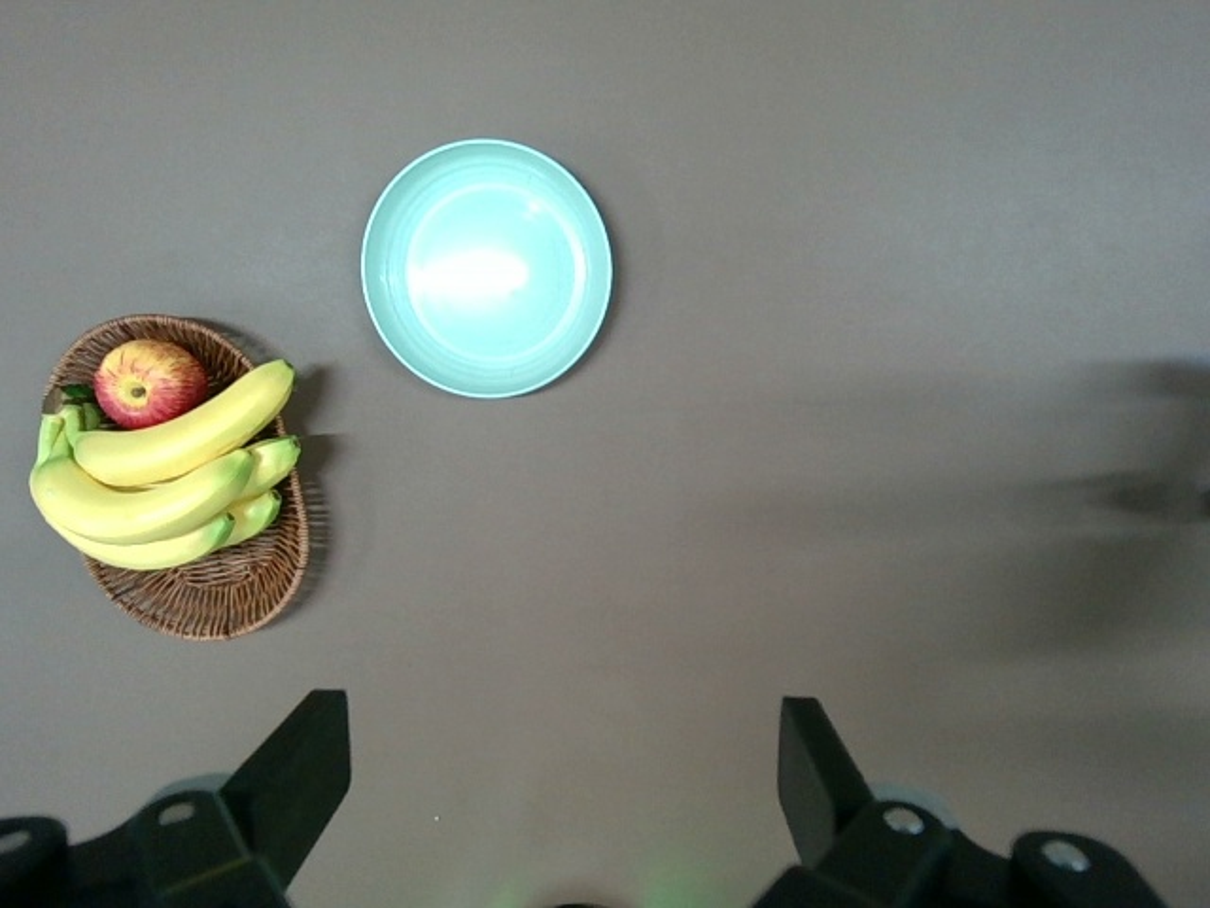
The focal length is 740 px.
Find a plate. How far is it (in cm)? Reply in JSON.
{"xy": [484, 250], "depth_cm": 59.1}
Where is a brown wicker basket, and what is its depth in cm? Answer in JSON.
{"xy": [233, 591], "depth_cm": 64.7}
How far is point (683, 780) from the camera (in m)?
0.680
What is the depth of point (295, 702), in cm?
67.8
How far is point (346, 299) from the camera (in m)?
0.607
